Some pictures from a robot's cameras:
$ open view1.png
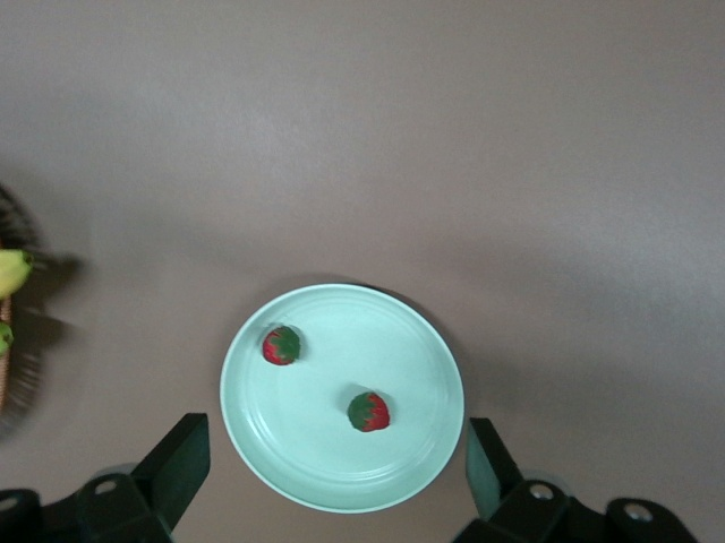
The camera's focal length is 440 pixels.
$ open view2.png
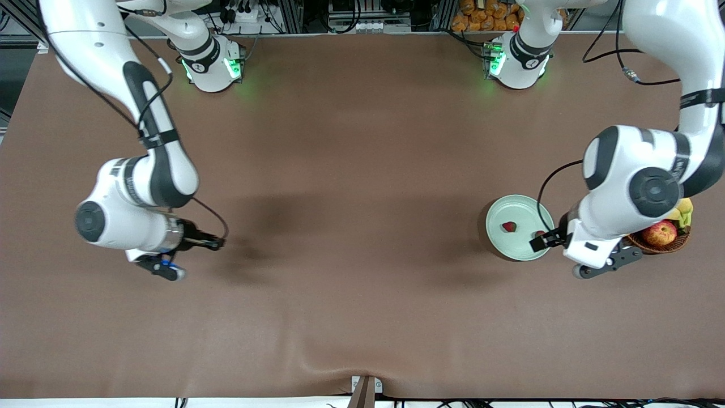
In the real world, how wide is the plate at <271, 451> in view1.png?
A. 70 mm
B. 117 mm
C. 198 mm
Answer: C
